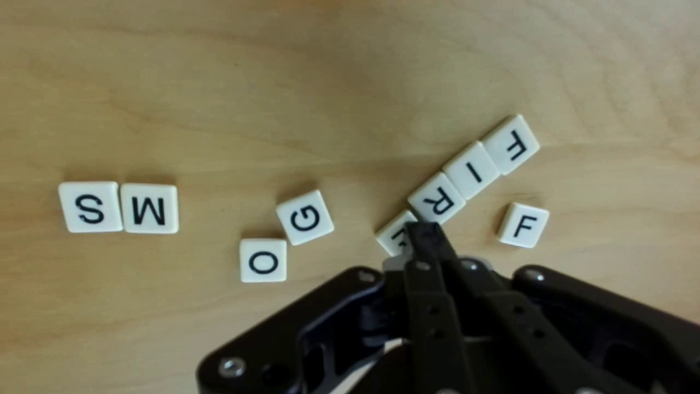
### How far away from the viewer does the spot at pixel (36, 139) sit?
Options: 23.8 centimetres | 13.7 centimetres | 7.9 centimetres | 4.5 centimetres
13.7 centimetres

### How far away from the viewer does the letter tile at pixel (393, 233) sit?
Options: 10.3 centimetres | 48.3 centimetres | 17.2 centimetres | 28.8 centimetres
17.2 centimetres

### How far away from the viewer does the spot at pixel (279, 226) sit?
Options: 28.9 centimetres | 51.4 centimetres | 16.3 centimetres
16.3 centimetres

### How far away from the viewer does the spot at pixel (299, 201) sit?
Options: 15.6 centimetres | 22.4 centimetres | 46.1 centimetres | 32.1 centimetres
15.6 centimetres

